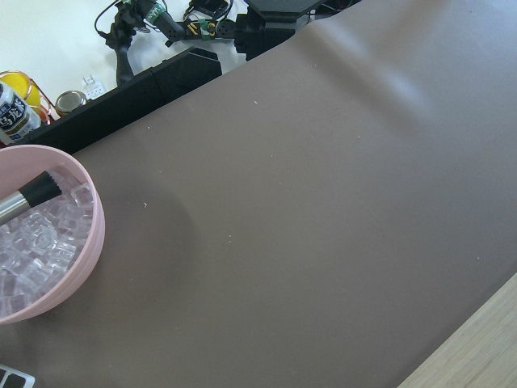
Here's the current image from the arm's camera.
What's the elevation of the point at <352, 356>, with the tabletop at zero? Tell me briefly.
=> Its height is 0.0cm.
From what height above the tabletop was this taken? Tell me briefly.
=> The camera is at 33.9cm.
